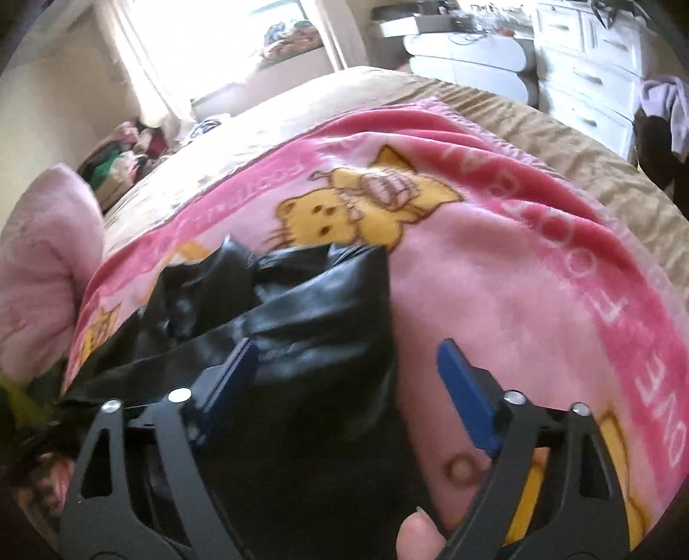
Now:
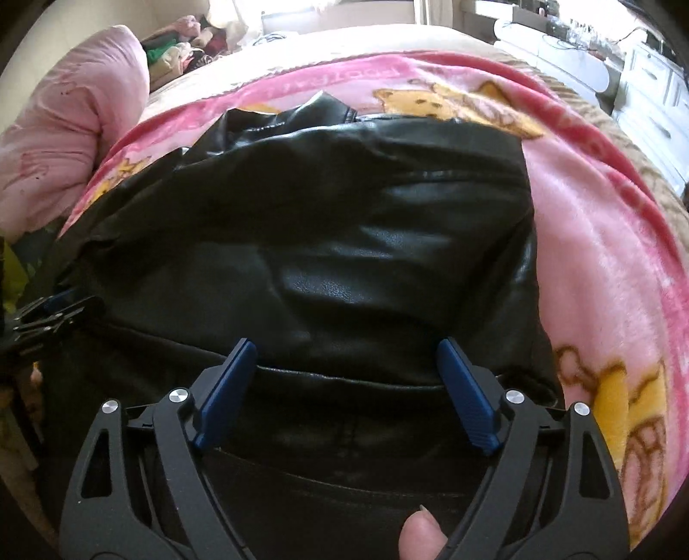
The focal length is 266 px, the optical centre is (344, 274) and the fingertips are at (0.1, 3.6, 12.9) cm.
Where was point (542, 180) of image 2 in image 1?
[437, 272]
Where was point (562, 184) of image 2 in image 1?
[462, 267]
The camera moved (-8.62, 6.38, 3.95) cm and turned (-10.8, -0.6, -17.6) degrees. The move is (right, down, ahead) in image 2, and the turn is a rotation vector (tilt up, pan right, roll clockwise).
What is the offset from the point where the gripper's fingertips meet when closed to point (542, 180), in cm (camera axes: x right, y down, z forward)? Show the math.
In image 1: (437, 272)
Lens distortion: too large to triangulate
Depth: about 16.6 cm
Right of the camera: about 16.7 cm
Down from the camera: about -7.9 cm
From the fingertips = (right, down, depth) - fingertips = (16.7, -7.9, 16.6) - (0.1, 3.6, 12.9) = (16.6, -11.5, 3.7) cm
Would closing now pinch that exact spot? no
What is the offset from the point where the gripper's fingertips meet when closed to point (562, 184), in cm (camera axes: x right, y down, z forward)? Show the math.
In image 1: (462, 267)
Lens distortion: too large to triangulate
Depth: about 16.0 cm
Right of the camera: about 18.7 cm
Down from the camera: about -7.7 cm
From the fingertips = (right, down, depth) - fingertips = (18.7, -7.7, 16.0) - (0.1, 3.6, 12.9) = (18.6, -11.3, 3.1) cm
Would closing now pinch that exact spot? no
